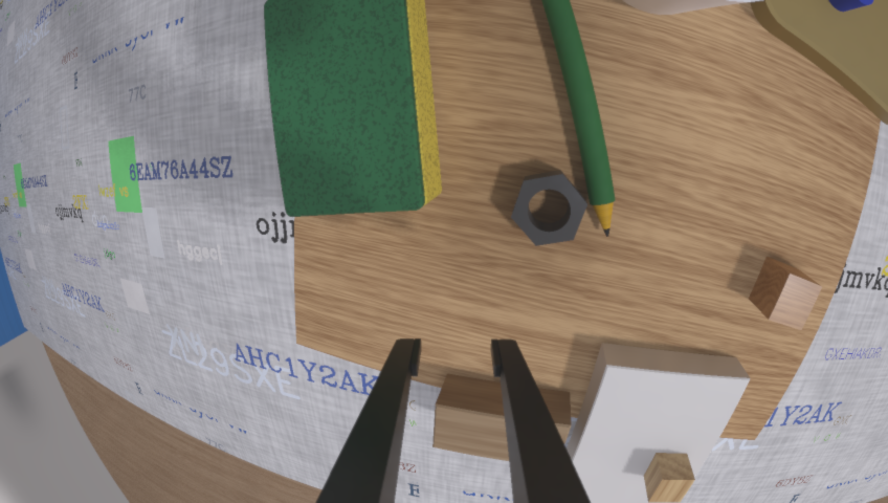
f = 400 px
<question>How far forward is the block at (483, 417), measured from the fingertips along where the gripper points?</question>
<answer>Around 45 millimetres.</answer>
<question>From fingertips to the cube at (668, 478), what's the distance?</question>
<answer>Around 166 millimetres.</answer>
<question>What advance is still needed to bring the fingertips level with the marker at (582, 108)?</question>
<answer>Around 60 millimetres.</answer>
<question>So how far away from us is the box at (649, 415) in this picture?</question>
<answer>Around 195 millimetres.</answer>
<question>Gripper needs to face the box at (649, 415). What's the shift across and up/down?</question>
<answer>113 millimetres right, 76 millimetres down.</answer>
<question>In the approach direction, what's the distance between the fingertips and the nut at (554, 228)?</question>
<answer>Around 61 millimetres.</answer>
